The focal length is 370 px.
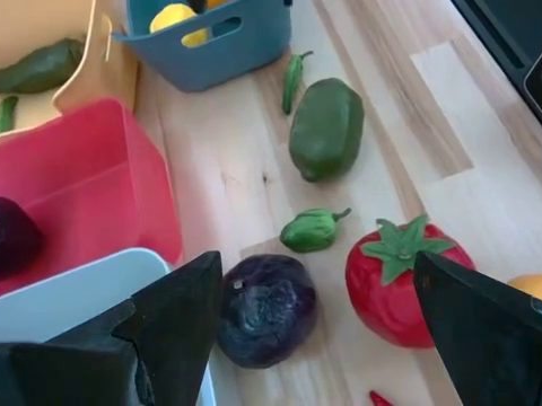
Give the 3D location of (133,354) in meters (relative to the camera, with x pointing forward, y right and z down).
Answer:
(0.058, -0.022, 0.024)

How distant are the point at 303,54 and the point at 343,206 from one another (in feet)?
0.459

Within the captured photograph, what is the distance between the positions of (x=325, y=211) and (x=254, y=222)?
0.058 meters

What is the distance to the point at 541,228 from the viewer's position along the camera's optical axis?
0.222 m

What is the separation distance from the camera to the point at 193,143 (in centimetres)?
31.8

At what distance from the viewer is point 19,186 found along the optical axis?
31.4 cm

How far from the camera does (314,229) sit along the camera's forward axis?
24.0cm

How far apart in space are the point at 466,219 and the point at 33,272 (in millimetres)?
336

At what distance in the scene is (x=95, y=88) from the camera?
0.285 meters

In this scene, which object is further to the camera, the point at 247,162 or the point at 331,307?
the point at 247,162

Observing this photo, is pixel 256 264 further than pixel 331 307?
No

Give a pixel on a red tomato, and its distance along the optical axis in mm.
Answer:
(405, 296), 173 mm

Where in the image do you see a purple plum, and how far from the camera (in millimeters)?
(268, 307), 192 millimeters

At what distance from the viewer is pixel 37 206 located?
33.2 centimetres

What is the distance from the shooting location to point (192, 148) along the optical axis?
0.316m

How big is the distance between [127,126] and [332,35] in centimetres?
19.5

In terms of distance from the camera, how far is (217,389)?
0.751ft

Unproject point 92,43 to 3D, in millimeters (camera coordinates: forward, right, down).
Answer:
(280, -134, -120)

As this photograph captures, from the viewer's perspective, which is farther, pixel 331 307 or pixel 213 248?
pixel 213 248
